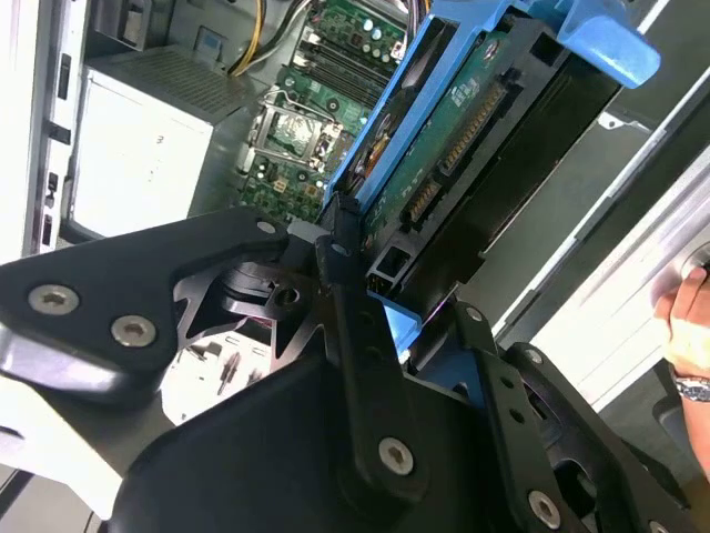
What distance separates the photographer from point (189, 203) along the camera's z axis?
11.83 inches

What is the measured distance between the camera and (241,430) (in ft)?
0.21

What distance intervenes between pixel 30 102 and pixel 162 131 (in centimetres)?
7.4

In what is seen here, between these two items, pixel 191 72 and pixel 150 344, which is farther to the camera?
pixel 191 72

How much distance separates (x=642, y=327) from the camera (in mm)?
513

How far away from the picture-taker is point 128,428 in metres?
0.06

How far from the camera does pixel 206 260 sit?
0.09 metres

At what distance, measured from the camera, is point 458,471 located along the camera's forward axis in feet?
0.24

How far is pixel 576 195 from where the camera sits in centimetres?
31.4

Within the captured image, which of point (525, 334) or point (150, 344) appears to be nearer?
point (150, 344)

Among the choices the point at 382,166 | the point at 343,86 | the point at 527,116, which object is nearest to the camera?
the point at 527,116

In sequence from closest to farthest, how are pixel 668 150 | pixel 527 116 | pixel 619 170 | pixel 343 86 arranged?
pixel 527 116 < pixel 668 150 < pixel 619 170 < pixel 343 86

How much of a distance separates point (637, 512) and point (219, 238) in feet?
0.32

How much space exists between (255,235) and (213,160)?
22.9cm

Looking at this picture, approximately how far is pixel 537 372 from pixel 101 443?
3.84 inches

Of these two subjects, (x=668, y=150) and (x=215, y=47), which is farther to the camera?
(x=215, y=47)

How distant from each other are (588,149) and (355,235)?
0.28 m

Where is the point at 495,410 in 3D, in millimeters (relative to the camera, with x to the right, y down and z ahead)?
(27, 28, 84)

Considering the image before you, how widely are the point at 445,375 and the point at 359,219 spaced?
5.7 centimetres

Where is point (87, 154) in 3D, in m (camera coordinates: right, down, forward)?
(-0.175, -0.072, 0.287)

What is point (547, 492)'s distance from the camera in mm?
70

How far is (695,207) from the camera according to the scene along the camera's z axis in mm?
435

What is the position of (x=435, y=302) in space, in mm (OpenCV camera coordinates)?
(23, 11, 125)
